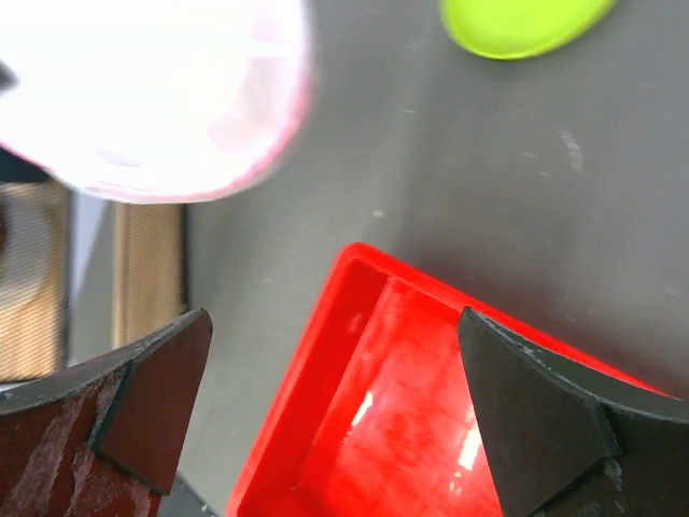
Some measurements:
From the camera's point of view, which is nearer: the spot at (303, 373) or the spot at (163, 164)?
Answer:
The spot at (163, 164)
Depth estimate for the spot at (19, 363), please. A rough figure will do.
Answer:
About 43 cm
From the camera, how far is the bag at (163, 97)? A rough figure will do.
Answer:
About 20 cm
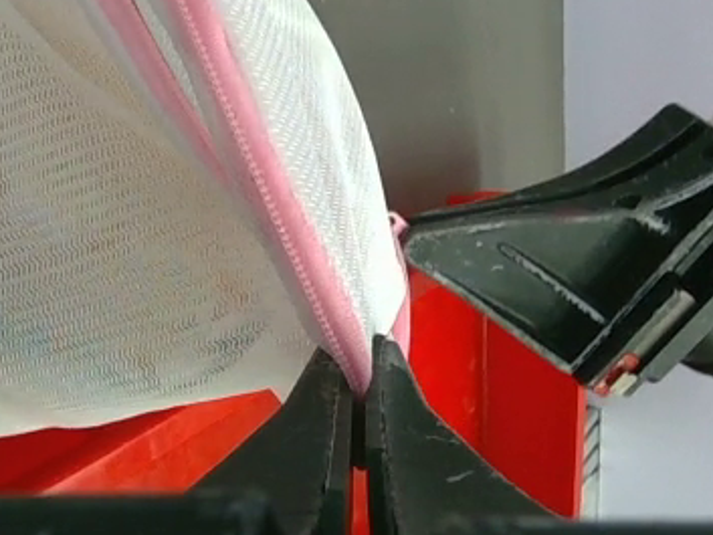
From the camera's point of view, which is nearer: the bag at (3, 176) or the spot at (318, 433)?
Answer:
The spot at (318, 433)
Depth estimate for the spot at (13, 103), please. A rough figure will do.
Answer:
About 15 cm
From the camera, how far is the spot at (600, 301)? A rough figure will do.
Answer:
About 29 cm
